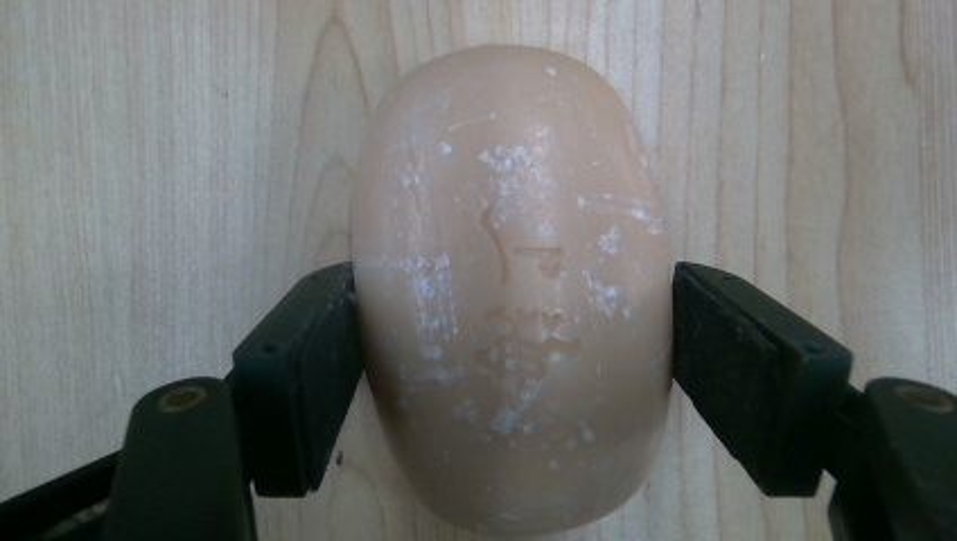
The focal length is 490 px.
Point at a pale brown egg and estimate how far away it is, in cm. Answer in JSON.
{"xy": [513, 260], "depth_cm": 7.1}
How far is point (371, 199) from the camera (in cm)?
7.7
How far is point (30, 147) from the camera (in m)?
0.105
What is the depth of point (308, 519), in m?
0.106
